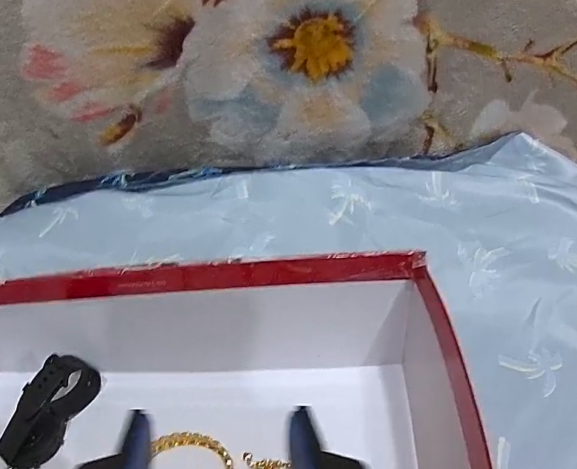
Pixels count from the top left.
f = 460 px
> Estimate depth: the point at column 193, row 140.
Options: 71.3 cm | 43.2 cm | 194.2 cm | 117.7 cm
43.2 cm
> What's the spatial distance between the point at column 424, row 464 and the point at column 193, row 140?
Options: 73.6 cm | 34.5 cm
34.5 cm
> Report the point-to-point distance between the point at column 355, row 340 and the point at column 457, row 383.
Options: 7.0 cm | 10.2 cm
10.2 cm
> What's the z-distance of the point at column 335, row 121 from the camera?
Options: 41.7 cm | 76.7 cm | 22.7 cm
41.7 cm
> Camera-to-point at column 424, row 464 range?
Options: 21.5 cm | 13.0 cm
21.5 cm
